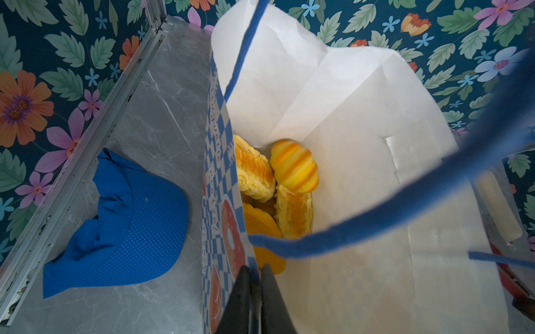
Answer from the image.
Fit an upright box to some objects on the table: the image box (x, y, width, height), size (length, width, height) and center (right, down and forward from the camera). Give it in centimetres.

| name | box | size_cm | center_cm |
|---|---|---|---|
| blue cap | [43, 148, 146, 150] | [19.9, 16.4, 4.6] | [-21.8, 8.7, 28.9] |

